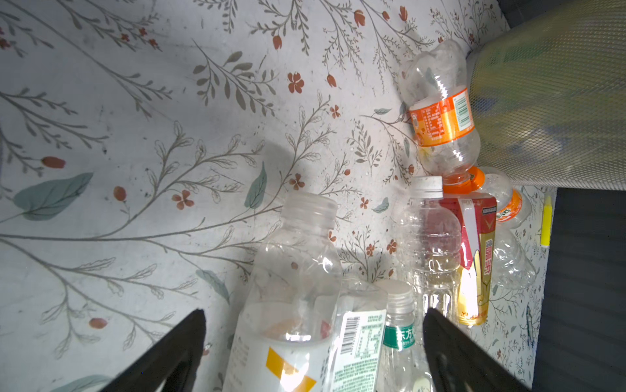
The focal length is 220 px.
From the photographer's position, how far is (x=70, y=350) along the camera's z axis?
124 mm

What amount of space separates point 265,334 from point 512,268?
1.212 feet

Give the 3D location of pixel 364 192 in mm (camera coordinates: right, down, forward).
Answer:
(54, -3, 237)

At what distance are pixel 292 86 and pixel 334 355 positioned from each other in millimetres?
208

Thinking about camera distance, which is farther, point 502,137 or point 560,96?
point 502,137

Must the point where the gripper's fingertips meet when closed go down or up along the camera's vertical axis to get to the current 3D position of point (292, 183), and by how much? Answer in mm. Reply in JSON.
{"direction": "up", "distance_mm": 62}

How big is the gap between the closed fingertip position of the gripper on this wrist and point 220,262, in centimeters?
9.8

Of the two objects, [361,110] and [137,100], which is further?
[361,110]

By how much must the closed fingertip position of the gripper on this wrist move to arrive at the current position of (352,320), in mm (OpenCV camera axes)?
(32, 44, 85)

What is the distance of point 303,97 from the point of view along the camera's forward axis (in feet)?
0.637

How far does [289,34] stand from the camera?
0.606 ft

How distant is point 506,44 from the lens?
292mm

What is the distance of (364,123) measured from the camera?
0.233 metres

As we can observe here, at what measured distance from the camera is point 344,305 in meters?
0.177

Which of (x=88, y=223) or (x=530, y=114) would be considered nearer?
(x=88, y=223)

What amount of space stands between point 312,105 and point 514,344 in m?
0.665

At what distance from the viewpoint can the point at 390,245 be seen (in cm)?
26.3

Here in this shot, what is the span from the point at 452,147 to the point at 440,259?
0.367 ft

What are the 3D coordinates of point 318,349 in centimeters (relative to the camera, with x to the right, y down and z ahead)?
(0.3, 9.0, 13.9)

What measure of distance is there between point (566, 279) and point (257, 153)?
2.901ft

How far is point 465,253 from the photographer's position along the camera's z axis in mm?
246

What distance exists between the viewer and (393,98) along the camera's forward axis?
25.5cm

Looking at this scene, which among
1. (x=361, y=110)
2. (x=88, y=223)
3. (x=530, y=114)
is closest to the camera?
(x=88, y=223)

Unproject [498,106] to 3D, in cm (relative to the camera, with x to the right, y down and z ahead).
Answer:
(23.9, -10.8, 28.4)

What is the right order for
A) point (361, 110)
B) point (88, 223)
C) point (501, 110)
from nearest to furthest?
point (88, 223) → point (361, 110) → point (501, 110)

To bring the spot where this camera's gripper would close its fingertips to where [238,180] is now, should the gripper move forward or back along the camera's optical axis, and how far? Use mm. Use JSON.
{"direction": "forward", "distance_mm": 74}

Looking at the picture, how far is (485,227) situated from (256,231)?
0.249 m
